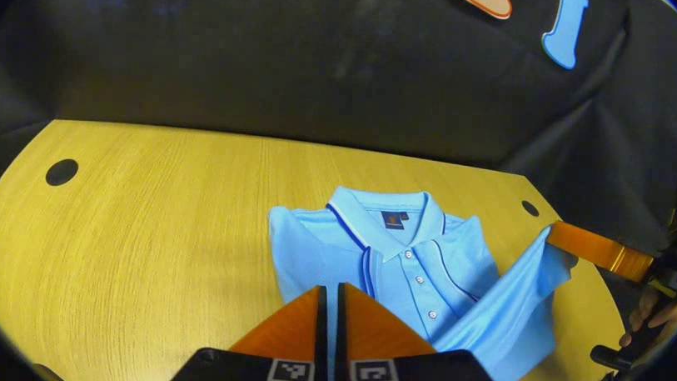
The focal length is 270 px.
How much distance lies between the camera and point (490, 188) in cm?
46.5

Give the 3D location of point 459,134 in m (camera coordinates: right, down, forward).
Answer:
(0.221, -0.114, 0.441)

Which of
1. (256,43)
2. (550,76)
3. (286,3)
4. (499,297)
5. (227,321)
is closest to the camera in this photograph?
(227,321)

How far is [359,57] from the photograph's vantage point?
0.984 ft

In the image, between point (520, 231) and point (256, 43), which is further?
point (520, 231)

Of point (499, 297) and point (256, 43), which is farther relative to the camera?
point (256, 43)

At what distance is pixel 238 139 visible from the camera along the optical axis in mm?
356

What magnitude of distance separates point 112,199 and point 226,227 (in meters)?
0.143

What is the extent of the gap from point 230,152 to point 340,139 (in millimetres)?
168

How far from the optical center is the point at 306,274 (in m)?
0.218

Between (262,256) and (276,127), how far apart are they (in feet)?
0.703

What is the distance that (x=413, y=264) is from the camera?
26.5 cm

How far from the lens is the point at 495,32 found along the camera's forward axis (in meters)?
0.288

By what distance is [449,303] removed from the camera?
234 mm

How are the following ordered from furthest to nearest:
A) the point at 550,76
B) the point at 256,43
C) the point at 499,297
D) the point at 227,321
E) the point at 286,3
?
the point at 550,76 > the point at 256,43 > the point at 286,3 > the point at 499,297 > the point at 227,321

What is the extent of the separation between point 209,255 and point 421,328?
8.18 inches

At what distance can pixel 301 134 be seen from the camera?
0.381 meters

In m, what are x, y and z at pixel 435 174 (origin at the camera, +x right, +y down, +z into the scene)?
(0.169, -0.030, 0.440)

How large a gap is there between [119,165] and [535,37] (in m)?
0.679

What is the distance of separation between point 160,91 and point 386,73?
1.005ft

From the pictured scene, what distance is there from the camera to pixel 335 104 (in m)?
0.351

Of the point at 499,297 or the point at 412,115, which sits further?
the point at 412,115

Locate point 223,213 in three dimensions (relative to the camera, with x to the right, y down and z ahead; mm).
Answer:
(-118, 28, 255)
